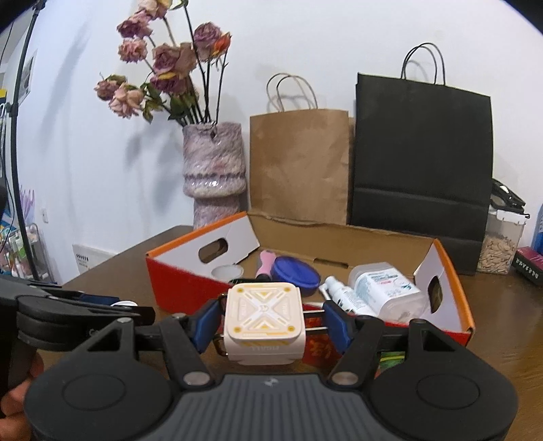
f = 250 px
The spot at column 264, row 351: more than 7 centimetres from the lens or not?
yes
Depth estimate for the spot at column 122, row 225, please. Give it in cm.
75.2 centimetres
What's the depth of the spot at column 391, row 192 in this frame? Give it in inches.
14.3 inches
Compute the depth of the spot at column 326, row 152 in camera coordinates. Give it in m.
0.417 metres
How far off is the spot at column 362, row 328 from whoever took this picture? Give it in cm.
8.5 centimetres
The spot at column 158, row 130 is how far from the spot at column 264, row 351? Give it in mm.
669 millimetres
